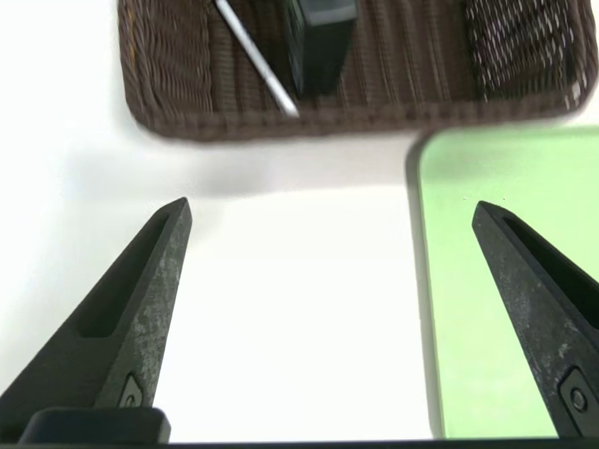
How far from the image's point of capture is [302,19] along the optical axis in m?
0.243

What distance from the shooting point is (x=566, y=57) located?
0.836ft

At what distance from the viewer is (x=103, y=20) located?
0.380 meters

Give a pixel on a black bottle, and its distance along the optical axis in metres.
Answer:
(319,44), 0.264 metres

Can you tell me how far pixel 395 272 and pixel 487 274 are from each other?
0.073 m

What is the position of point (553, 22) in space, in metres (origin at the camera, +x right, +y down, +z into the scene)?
(0.170, -0.136, 0.266)

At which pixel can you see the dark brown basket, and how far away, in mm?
[340, 119], 248 mm

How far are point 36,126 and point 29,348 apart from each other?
19.1cm

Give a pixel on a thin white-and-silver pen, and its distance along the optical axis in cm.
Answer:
(258, 58), 35.2 cm

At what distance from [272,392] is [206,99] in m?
0.240

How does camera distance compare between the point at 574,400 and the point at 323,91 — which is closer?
the point at 574,400

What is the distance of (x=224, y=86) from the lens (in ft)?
1.135

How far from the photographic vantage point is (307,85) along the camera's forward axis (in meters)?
0.318

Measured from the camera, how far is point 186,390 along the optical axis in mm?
309

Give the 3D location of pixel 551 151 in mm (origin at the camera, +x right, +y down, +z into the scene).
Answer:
(215, -62, 339)

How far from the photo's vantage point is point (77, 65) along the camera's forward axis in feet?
1.217

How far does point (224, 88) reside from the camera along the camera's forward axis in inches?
13.61

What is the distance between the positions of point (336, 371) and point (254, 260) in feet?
0.355

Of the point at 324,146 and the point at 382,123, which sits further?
the point at 324,146

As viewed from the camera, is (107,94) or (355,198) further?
(107,94)
